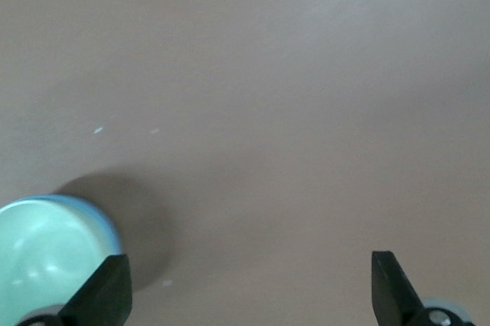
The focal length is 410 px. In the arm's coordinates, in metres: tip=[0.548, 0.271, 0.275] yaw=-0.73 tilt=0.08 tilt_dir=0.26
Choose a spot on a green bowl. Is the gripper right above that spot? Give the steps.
Green bowl: at (27, 266)
Going straight down, the gripper lands at: (255, 154)
Offset right in the image: about -0.233 m
Offset up in the image: about -0.108 m
Image right, in the arm's axes = (cos(yaw), sin(yaw)) = (cos(-0.73), sin(-0.73)) = (0.745, -0.667)
Image up, in the arm's axes = (-sin(yaw), cos(yaw)) = (0.667, 0.745)
Move = offset right * image right + offset up * image up = -0.233 * (0.745, -0.667) + (-0.108) * (0.667, 0.745) = (-0.246, 0.075) m
Target = tip + move = (0.548, 0.271) + (-0.246, 0.075) = (0.302, 0.346) m
Distance to move = sqrt((-0.246)^2 + 0.075^2) = 0.257 m
Lined up (within 0.02 m)? 0.257 >= 0.02, so no
